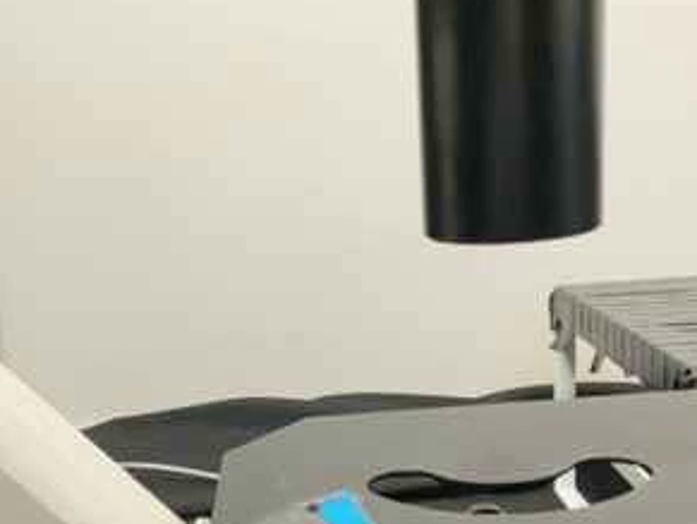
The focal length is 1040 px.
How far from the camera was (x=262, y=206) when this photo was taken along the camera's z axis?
3.268 ft

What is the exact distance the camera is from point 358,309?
3.303ft

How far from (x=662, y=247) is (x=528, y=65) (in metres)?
0.781

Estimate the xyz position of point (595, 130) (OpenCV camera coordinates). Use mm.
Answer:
(58, -31, 265)

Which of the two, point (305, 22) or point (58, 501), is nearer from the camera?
point (58, 501)

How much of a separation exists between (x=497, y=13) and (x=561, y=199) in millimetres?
46

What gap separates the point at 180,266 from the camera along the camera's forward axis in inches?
39.56

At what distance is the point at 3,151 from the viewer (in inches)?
39.11

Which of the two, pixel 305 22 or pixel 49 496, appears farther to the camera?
pixel 305 22

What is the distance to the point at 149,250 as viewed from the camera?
3.291 ft

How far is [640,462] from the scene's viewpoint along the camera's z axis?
32.0 cm

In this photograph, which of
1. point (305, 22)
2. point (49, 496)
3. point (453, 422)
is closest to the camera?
point (49, 496)

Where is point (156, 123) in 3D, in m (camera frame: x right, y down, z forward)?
(-0.179, -0.130, 0.987)

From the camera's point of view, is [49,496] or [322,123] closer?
[49,496]

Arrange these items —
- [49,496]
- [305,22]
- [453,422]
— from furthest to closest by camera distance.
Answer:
[305,22] > [453,422] > [49,496]

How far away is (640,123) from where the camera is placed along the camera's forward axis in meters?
0.985

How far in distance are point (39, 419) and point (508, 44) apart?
15.1cm

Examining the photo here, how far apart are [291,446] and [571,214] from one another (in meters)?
0.134

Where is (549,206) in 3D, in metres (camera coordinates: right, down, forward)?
(0.047, -0.012, 0.260)

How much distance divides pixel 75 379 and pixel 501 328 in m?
0.420

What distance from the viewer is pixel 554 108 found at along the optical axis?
0.843 ft

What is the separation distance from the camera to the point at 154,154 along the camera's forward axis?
991 millimetres

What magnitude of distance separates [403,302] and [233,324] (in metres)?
0.164
